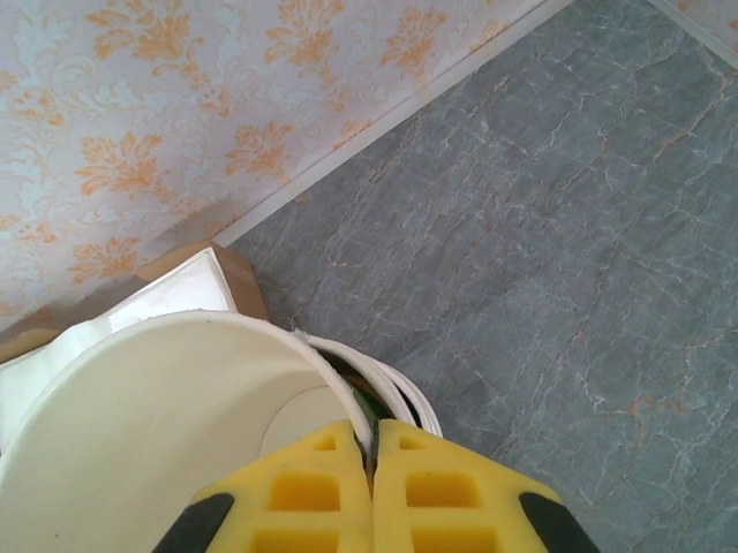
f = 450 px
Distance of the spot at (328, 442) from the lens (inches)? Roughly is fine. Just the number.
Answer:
3
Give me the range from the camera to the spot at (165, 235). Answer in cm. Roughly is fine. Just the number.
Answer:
35
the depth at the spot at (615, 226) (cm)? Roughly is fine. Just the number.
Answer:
30
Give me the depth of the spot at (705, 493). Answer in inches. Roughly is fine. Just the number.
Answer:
10
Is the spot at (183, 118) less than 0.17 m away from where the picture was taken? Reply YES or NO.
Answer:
NO
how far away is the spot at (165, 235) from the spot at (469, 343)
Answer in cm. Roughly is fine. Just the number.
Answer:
25
